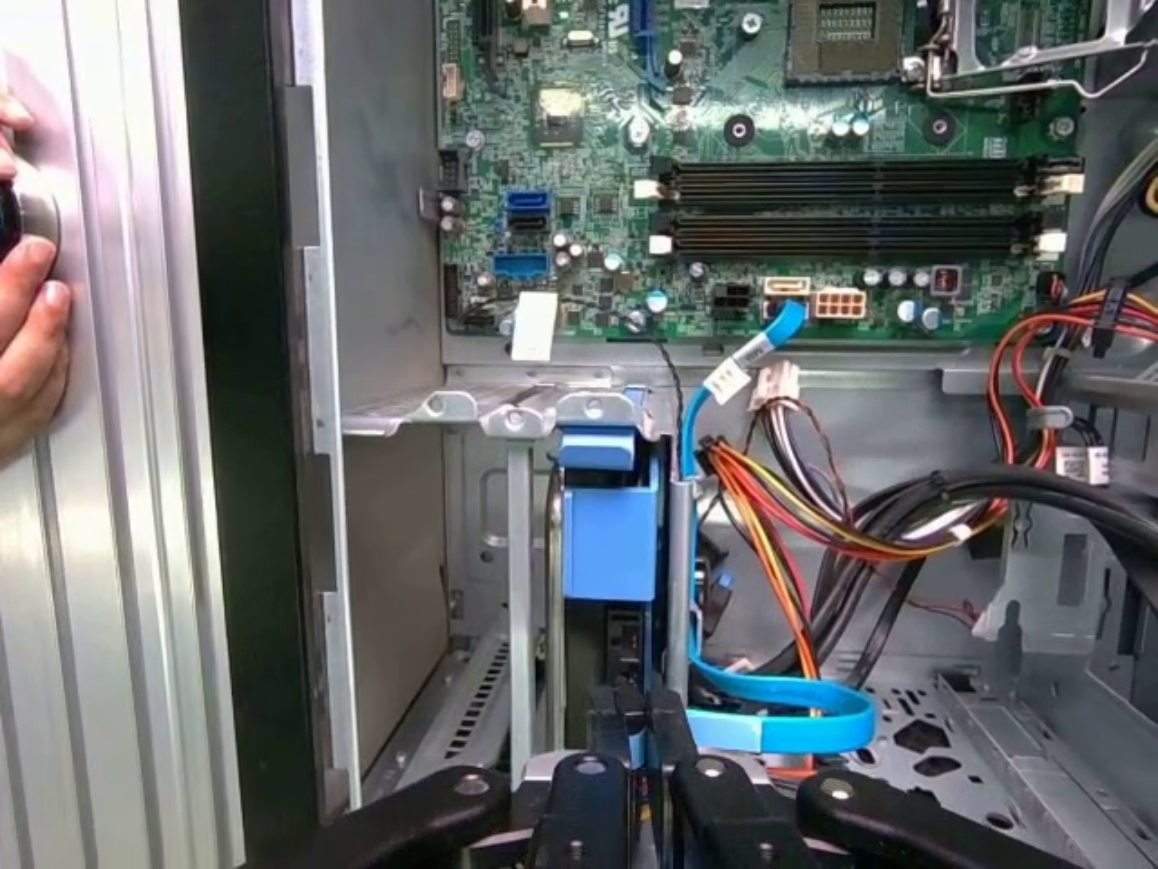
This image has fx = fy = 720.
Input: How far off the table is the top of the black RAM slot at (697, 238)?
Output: Its top is 0.8in up.
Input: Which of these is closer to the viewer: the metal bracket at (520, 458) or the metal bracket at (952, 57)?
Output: The metal bracket at (520, 458), it seems.
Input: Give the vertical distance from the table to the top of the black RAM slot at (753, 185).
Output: Its top is 0.8in up.
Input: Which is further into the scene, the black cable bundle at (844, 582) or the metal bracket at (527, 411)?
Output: The black cable bundle, I'd say.
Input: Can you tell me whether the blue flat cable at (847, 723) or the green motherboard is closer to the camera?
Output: The blue flat cable, it seems.
